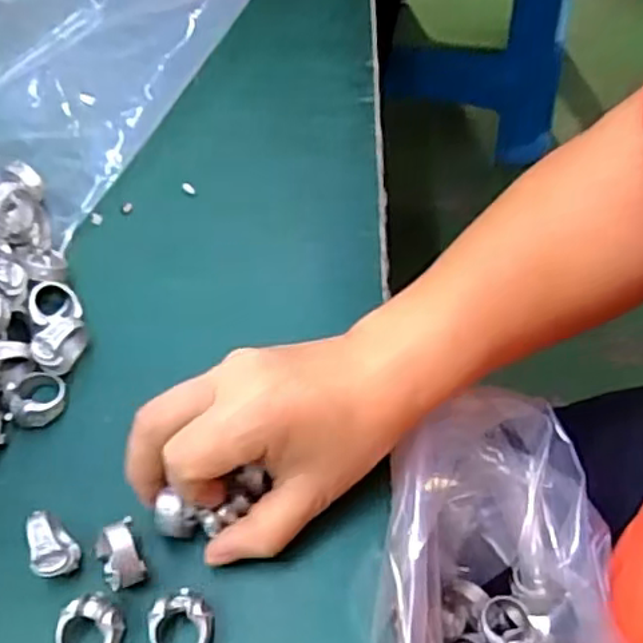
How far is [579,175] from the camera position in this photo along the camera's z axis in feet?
1.170

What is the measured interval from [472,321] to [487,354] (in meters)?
0.018

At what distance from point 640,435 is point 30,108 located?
0.410 meters

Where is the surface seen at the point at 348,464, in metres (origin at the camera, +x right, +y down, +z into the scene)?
(0.011, 0.061, 0.306)

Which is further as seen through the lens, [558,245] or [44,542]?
[558,245]

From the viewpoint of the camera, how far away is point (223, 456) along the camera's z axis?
28.0 centimetres

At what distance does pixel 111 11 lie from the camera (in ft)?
1.640

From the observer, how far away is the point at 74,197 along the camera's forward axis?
429mm

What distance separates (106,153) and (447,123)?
900 mm

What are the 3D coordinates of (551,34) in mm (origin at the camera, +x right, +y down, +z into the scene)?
(358, -441, 1265)

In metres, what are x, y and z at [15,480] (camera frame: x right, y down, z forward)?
(-0.147, 0.077, 0.345)

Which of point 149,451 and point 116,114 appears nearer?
point 149,451

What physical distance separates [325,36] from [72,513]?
332mm

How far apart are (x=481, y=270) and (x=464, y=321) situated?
1.05 inches

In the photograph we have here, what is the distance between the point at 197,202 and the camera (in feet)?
1.451

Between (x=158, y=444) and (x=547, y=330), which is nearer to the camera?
(x=158, y=444)

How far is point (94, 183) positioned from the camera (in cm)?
42.9

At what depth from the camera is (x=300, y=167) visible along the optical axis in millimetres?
449

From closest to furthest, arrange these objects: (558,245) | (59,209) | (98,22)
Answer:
(558,245) < (59,209) < (98,22)

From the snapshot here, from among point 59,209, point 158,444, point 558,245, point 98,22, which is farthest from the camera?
point 98,22

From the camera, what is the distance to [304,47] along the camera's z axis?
490 millimetres

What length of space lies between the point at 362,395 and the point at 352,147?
20.2cm

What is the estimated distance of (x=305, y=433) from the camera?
0.288 m
